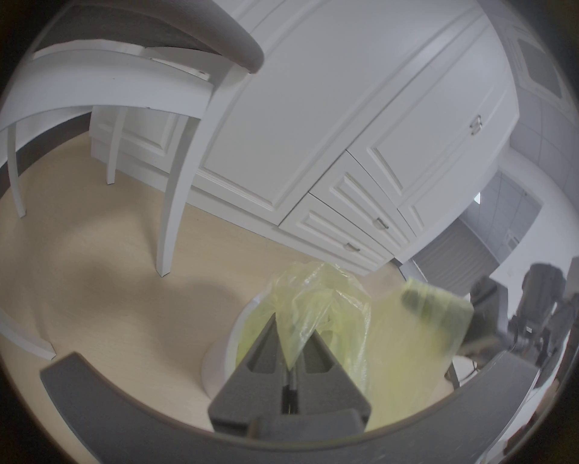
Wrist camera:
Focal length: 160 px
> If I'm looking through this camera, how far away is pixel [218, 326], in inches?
It's roughly 12.2 in from the lens.
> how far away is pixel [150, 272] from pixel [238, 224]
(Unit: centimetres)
My estimate is 35.3 cm.
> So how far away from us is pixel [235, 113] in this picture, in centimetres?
33.0 cm from the camera.
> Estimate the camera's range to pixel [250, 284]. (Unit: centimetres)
45.4 cm.
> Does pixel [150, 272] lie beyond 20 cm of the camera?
yes
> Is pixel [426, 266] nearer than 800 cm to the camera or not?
yes
